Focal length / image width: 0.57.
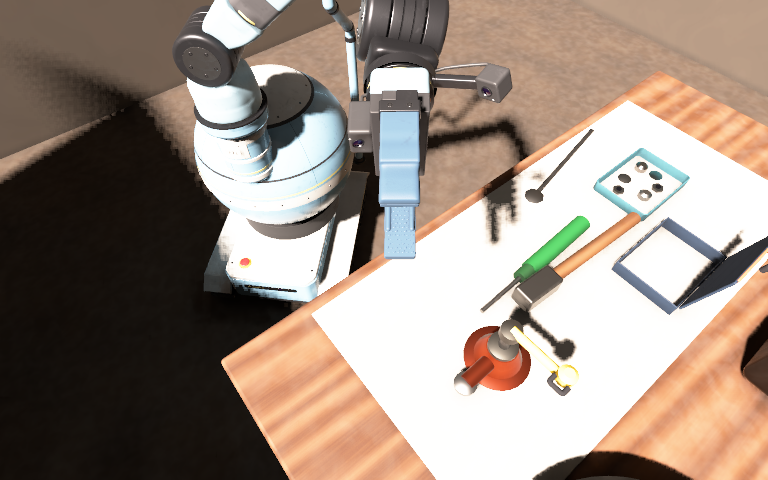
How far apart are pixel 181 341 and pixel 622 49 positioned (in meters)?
2.915

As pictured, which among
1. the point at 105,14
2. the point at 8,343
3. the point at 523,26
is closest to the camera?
the point at 8,343

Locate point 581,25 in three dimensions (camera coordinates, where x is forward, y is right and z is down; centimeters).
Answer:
(289.4, 128.4, -139.4)

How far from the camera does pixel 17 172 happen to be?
2.178m

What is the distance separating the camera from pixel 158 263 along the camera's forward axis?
6.137 ft

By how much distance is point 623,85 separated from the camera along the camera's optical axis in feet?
8.310

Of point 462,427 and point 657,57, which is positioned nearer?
point 462,427

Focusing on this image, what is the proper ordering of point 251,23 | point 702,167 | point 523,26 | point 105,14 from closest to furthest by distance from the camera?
point 251,23 < point 702,167 < point 105,14 < point 523,26

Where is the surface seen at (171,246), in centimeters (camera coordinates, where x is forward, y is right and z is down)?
(192.0, -91.6, 2.8)

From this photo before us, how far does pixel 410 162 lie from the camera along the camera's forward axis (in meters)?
0.318

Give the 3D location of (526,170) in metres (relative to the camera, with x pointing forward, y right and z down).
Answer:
(1.060, 0.339, -0.165)

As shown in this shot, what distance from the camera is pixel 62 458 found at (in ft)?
4.740

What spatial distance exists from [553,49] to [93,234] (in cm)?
270.7

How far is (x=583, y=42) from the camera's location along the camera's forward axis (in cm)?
278.3

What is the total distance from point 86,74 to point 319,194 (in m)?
1.655

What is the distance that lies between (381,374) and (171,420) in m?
1.088

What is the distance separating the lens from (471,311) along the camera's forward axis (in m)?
0.850

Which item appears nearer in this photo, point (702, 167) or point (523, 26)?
point (702, 167)

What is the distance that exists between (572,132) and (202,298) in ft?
4.772

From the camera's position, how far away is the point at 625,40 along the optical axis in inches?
109.91

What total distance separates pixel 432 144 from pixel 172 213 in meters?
1.287

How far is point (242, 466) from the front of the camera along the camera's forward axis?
1427mm

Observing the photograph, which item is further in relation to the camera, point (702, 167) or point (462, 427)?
point (702, 167)
